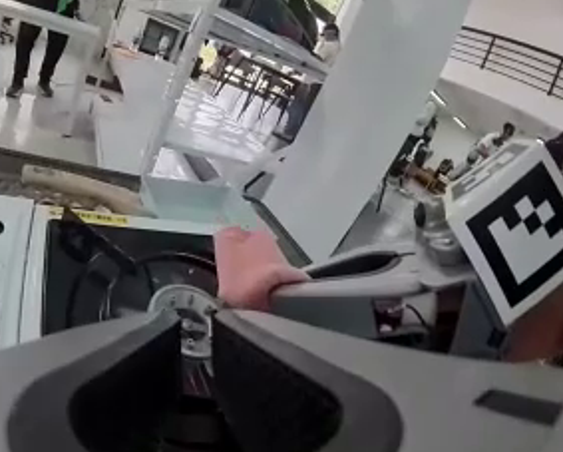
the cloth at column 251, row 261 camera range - 251mm
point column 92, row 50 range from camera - 1453mm
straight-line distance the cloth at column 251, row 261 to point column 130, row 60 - 2022mm
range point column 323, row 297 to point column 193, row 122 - 1114mm
